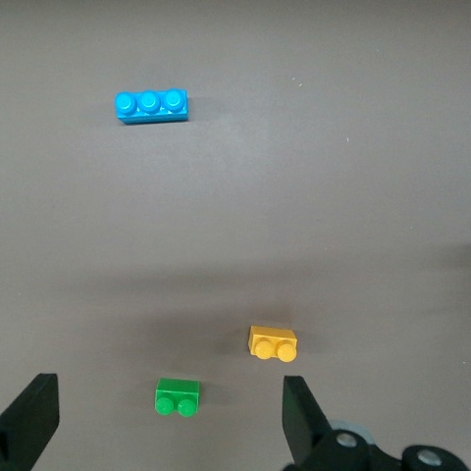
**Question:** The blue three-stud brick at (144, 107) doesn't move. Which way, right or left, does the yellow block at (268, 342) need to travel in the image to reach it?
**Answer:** left

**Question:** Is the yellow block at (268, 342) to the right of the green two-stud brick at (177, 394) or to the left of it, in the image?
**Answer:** right

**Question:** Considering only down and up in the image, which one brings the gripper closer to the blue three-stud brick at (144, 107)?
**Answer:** up

